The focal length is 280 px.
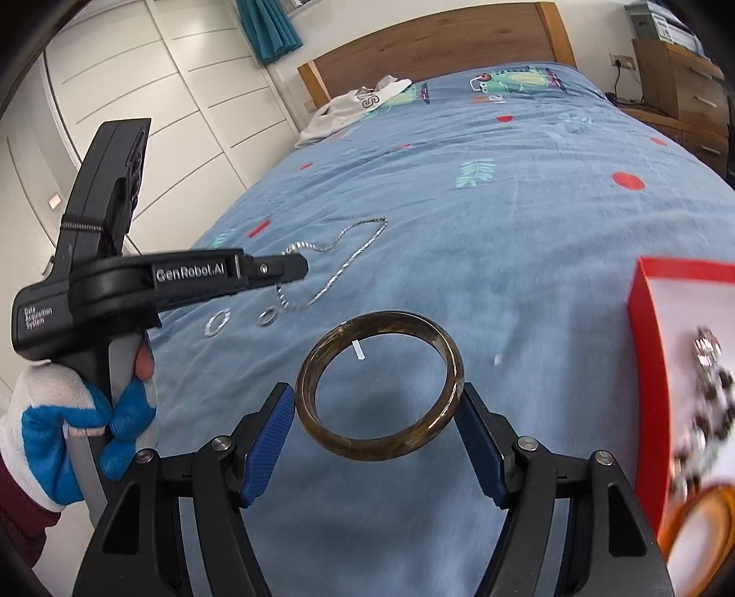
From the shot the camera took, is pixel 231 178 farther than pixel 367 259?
Yes

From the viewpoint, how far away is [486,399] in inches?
5.12

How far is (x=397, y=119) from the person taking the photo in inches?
31.46

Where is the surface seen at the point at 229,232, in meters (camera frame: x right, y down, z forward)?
(-0.324, -0.182, 0.559)

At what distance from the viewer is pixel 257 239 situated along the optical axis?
0.414 m

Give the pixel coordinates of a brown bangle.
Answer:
(378, 391)

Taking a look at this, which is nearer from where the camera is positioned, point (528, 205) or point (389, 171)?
point (528, 205)

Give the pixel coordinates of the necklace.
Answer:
(348, 256)

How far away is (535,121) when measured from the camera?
0.415 m

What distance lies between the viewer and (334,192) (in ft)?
1.392

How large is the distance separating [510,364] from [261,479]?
128 mm

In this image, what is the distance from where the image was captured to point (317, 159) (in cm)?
74.0

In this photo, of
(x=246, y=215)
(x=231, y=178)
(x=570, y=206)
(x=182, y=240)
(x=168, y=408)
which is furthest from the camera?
(x=231, y=178)

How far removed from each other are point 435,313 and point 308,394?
99 mm

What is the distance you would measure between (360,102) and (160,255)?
1.312 m

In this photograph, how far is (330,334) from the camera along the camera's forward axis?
14.2 centimetres

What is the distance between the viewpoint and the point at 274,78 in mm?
1357

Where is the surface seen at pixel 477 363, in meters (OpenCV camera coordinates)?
(0.056, 0.027, 0.146)

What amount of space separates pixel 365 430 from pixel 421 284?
0.111m
